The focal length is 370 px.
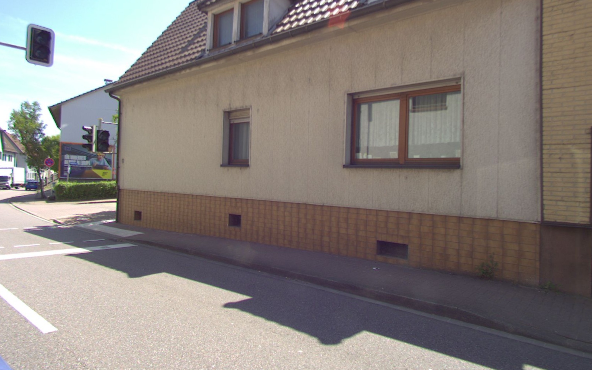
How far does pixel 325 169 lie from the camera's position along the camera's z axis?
24.3ft

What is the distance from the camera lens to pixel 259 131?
8535 mm

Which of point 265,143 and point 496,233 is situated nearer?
point 496,233

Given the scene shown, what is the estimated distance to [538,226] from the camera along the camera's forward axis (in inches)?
206

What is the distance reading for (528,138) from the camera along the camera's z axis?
17.3ft

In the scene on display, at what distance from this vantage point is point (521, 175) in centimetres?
535

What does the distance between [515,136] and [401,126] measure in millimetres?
1839

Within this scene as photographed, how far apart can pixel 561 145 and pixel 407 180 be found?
7.01 feet

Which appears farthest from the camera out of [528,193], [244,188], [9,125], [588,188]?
[9,125]

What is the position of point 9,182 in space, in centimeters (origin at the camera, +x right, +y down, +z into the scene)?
(-4391, -43, 5461)

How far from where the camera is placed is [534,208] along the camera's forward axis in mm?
5236

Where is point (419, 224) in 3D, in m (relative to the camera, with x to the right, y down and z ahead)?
(2.04, 0.64, 6.26)

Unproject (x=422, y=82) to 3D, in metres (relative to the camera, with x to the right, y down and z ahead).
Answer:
(2.18, -1.73, 6.42)

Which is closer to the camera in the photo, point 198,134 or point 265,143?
point 265,143

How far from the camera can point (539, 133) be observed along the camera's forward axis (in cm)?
522

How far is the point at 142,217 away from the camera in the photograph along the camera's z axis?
38.8ft

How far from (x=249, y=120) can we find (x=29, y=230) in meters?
7.58

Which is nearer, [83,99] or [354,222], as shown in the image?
[354,222]

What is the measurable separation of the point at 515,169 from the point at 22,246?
9.63 metres

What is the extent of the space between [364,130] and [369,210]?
1.67 metres

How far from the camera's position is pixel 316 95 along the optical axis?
7526mm

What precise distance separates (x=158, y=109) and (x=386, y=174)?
25.3 feet

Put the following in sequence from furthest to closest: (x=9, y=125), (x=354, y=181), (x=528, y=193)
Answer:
(x=9, y=125) > (x=354, y=181) > (x=528, y=193)
